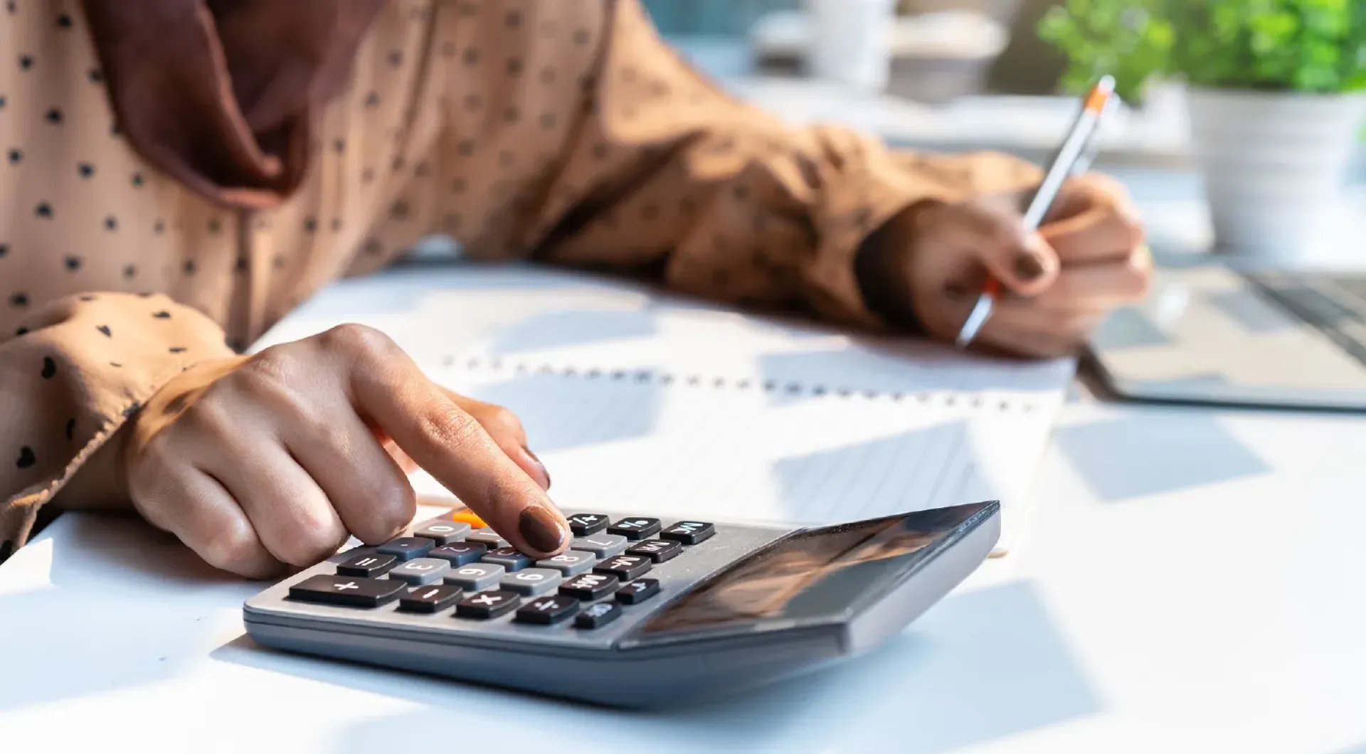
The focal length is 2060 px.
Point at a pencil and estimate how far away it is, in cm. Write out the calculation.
Position in the image: (1048, 191)
Opposite edges: (960, 347), (1110, 77)
Apparent span = sqrt((1110 - 960)^2 + (347 - 77)^2) = 309 px
Actual span ≈ 11.6 cm
Depth = focal length * actual span / apparent span = 2060 * 11.6 / 309 = 77.3 cm
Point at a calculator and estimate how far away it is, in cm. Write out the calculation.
Position in the image: (626, 599)
Opposite edges: (249, 622), (975, 567)
Apparent span = sqrt((975 - 249)^2 + (622 - 567)^2) = 728 px
Actual span ≈ 15.9 cm
Depth = focal length * actual span / apparent span = 2060 * 15.9 / 728 = 45.0 cm
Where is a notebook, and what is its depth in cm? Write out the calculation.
Position in the image: (713, 399)
Opposite edges: (290, 317), (1034, 461)
Apparent span = sqrt((1034 - 290)^2 + (461 - 317)^2) = 758 px
Actual span ≈ 24.7 cm
Depth = focal length * actual span / apparent span = 2060 * 24.7 / 758 = 67.1 cm
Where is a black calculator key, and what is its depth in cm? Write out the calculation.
Position in the image: (346, 590)
Opposite edges: (290, 590), (402, 590)
Apparent span = 402 - 290 = 112 px
Actual span ≈ 2.5 cm
Depth = focal length * actual span / apparent span = 2060 * 2.5 / 112 = 46.0 cm
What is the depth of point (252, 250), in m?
0.756
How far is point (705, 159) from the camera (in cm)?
89.6
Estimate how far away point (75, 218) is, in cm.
65.6
